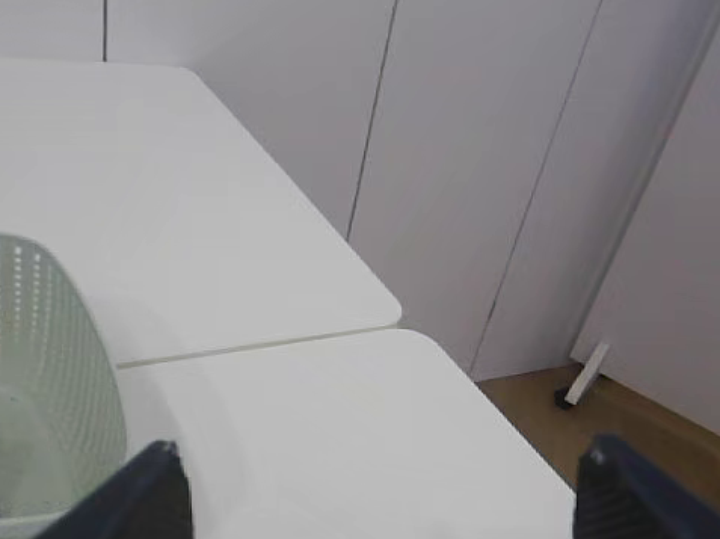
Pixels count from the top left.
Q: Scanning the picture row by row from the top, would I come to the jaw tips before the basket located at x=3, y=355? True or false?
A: False.
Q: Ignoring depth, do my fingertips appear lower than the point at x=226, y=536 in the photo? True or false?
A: False.
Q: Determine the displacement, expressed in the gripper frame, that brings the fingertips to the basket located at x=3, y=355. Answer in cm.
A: Move the gripper 21.2 cm left, 13.2 cm down and 28.4 cm forward.
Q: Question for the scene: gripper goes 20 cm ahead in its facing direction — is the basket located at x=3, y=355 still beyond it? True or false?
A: true
